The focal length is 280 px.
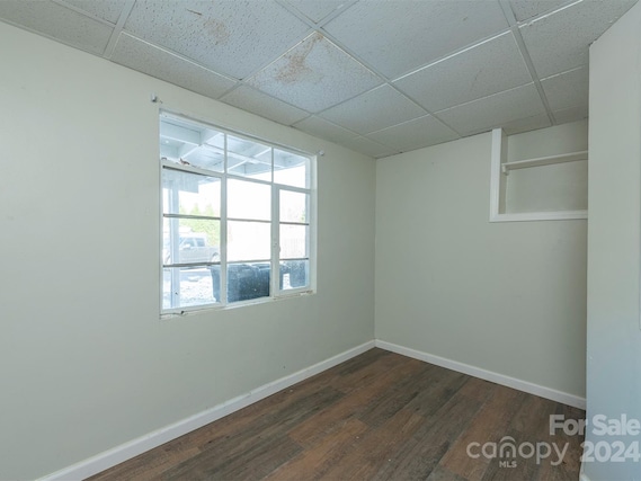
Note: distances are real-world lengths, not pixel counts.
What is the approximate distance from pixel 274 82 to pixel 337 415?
272 centimetres

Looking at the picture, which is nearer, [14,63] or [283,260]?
[14,63]

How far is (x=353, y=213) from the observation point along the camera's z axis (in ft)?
12.1

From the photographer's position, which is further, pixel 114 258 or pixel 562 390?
pixel 562 390

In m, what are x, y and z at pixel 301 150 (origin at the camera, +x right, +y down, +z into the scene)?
(-0.22, -0.97, 3.04)

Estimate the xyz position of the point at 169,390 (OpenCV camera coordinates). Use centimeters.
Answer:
(-113, 111, 205)

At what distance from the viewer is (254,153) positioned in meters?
2.74

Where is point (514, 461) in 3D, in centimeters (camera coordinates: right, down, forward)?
(131, 151, 202)

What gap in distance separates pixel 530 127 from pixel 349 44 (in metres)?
2.35

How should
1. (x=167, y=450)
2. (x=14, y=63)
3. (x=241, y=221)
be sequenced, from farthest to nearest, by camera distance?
(x=241, y=221)
(x=167, y=450)
(x=14, y=63)

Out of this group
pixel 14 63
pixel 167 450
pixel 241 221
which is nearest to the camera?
pixel 14 63

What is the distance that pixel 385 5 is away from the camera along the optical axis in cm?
144

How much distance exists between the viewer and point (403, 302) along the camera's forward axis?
379cm

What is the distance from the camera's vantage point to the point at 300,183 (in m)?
3.17

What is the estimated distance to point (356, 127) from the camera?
2.95 meters

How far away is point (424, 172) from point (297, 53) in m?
2.35

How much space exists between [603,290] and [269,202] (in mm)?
2498

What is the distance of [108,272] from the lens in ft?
5.87

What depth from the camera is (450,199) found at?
135 inches

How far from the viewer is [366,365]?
11.3 ft

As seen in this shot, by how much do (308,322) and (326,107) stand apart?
2167mm

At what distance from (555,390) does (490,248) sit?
1.41 metres

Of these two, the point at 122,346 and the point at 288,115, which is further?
the point at 288,115
